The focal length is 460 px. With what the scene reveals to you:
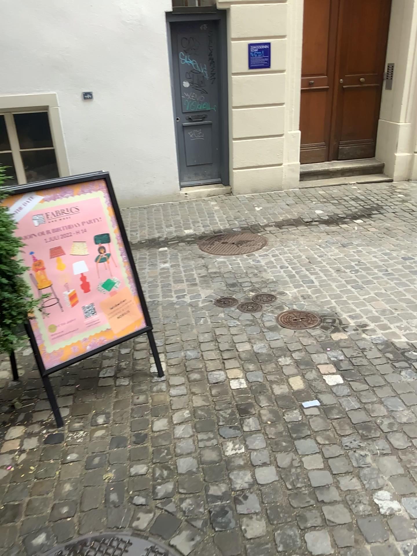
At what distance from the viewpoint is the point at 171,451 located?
205 centimetres

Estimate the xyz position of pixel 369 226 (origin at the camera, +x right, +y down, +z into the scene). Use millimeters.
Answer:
(1704, -485, 4875)

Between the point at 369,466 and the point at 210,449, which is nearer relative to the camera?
the point at 369,466

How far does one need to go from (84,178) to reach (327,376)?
5.42 ft

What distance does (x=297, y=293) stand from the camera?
349 centimetres

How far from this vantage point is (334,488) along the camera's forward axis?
1807 millimetres

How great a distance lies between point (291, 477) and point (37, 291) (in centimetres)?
140

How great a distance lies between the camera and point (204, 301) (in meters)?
3.46

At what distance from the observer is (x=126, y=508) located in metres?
1.79

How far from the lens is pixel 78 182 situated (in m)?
2.33

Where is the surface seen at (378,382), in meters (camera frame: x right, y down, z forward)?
(0.88, 0.57, 2.40)

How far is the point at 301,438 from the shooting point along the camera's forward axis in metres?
2.07

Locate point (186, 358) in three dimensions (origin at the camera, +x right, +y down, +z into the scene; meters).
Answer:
(-0.12, 0.51, 2.75)

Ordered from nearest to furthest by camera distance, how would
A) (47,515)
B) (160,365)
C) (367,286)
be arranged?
(47,515) → (160,365) → (367,286)

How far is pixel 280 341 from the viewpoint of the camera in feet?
9.39

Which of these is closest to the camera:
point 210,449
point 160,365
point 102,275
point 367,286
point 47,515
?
point 47,515

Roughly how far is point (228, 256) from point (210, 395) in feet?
6.95

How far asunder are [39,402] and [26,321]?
2.15 ft

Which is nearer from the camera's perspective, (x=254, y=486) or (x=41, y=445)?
(x=254, y=486)

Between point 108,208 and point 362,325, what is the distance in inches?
68.5

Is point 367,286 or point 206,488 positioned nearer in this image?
point 206,488

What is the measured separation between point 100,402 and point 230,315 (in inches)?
45.0

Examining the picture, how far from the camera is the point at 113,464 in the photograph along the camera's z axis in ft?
6.56
